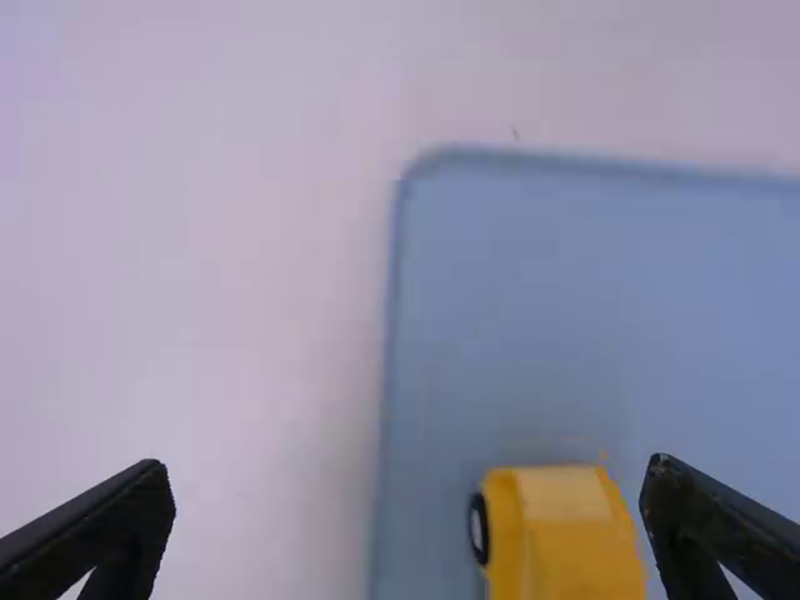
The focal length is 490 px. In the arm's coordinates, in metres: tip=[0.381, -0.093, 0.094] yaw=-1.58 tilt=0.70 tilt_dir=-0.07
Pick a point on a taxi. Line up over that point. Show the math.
Taxi: at (565, 531)
Going straight down, the gripper lands at: (390, 454)
Offset right in the picture ≈ 0.059 m
Offset up in the picture ≈ -0.023 m
Picture right, in the arm's axes = (cos(yaw), sin(yaw)) = (cos(-1.58), sin(-1.58)) = (-0.009, -1.000)
Picture up, in the arm's axes = (-sin(yaw), cos(yaw)) = (1.000, -0.009)
Move = offset right × picture right + offset up × picture up = 0.059 × (-0.009, -1.000) + (-0.023) × (1.000, -0.009) = (-0.024, -0.059) m
New position = tip + move = (0.381, -0.093) + (-0.024, -0.059) = (0.357, -0.152) m
Distance to move = √((-0.024)² + (-0.059)²) = 0.064 m
Lined up to begin with (within 0.02 m)? 0.064 ≥ 0.02, so no
